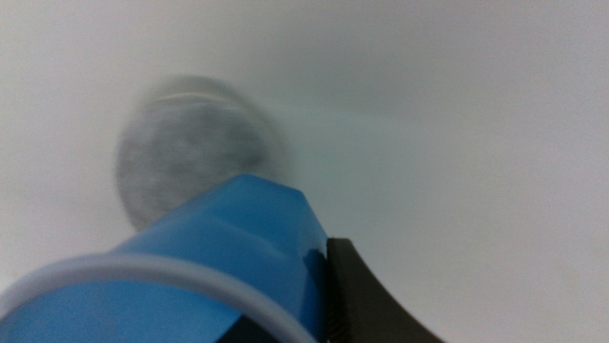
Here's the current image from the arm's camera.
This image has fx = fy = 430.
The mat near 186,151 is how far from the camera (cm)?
Somewhere near 19.3 centimetres.
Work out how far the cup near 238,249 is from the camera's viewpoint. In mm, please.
Close to 160 millimetres.
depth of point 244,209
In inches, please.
I'd say 7.2 inches.
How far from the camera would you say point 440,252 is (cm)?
It's 19.2 centimetres away.
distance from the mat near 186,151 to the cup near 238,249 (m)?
0.057 metres or so.
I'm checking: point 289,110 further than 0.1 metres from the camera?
yes
